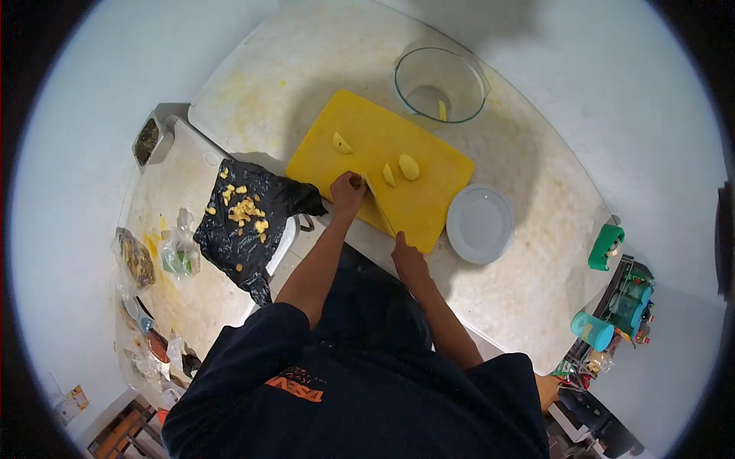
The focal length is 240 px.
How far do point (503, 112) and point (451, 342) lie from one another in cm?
69.2

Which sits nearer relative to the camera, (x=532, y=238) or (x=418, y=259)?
(x=418, y=259)

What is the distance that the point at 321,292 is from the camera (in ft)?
1.21

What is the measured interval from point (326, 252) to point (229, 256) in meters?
0.40

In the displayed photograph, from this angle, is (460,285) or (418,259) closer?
(418,259)

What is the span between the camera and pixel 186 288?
64.1cm

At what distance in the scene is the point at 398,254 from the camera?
0.57m

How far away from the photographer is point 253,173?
570 mm

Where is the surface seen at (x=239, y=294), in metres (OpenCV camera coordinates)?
(-0.419, 0.172, 0.642)

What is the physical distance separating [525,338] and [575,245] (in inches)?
15.91

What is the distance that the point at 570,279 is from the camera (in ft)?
2.19

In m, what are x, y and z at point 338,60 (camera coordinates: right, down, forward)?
(-0.105, -0.556, 0.572)

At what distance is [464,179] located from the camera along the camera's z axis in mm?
615

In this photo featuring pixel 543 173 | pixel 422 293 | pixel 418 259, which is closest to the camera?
pixel 422 293

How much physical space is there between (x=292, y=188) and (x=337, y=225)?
0.20 metres

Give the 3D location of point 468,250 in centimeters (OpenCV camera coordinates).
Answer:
(27.5, 3.2, 63.5)

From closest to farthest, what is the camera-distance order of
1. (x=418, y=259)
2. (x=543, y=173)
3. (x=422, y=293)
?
(x=422, y=293) < (x=418, y=259) < (x=543, y=173)

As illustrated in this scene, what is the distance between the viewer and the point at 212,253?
61.8 centimetres

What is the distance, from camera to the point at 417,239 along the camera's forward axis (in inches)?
24.79

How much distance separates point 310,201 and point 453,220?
38.4cm

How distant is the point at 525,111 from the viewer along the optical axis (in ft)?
1.91

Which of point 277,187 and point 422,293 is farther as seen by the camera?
point 277,187

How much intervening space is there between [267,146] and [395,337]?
59.4 cm
